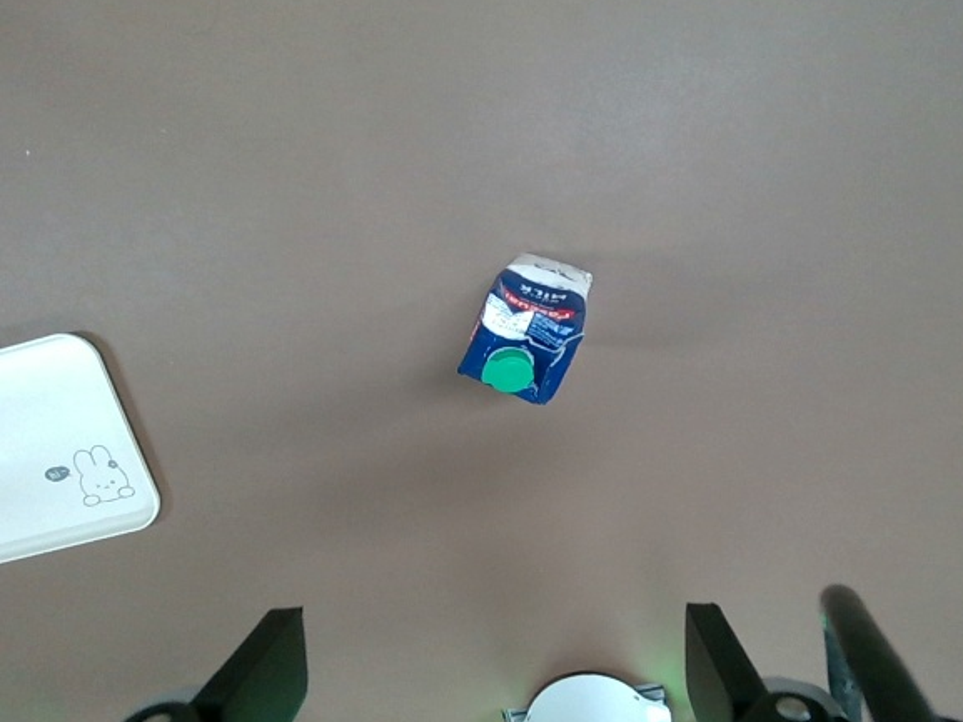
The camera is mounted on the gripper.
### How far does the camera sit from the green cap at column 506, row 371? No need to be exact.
about 45 cm

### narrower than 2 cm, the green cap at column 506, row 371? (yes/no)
no

